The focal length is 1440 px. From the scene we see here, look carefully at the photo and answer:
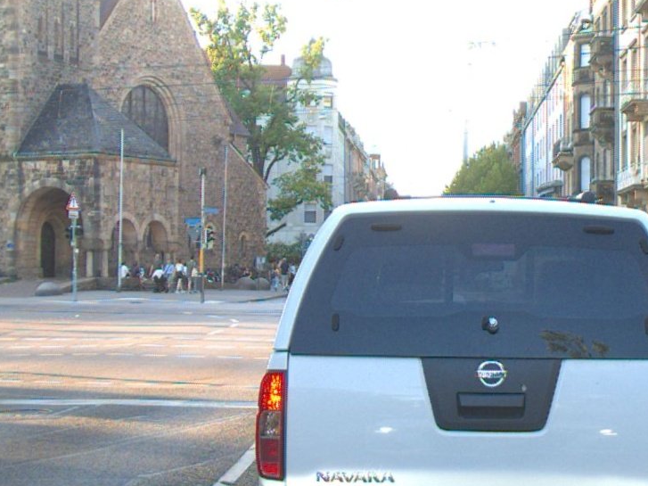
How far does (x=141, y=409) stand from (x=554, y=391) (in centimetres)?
978

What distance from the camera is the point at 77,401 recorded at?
51.4 ft

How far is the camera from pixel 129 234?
79.3 m

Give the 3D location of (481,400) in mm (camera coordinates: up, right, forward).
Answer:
(-548, 573, 5207)

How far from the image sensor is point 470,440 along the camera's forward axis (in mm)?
5194

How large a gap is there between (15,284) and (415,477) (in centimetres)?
7468

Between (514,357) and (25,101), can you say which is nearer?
(514,357)

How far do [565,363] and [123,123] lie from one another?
7673cm

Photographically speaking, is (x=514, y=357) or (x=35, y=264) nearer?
(x=514, y=357)

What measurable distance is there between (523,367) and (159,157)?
7647 centimetres

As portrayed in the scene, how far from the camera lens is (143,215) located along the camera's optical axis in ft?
260

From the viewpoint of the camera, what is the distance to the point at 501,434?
17.1 feet

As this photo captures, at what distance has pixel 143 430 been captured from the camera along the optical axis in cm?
1287

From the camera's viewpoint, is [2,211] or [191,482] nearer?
[191,482]

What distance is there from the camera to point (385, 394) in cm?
524

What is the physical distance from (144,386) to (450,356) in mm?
12618

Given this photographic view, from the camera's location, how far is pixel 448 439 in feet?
17.0

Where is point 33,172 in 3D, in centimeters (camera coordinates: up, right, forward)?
(351, -1515, 7836)

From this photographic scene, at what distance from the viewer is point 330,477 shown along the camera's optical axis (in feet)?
17.1

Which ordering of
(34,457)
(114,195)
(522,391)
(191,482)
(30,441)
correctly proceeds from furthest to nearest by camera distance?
(114,195) → (30,441) → (34,457) → (191,482) → (522,391)

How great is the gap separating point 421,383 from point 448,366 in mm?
118

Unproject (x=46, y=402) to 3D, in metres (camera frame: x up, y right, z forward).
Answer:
(-1.61, -2.90, 15.69)

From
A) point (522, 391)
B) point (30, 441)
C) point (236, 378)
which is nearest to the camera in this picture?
point (522, 391)
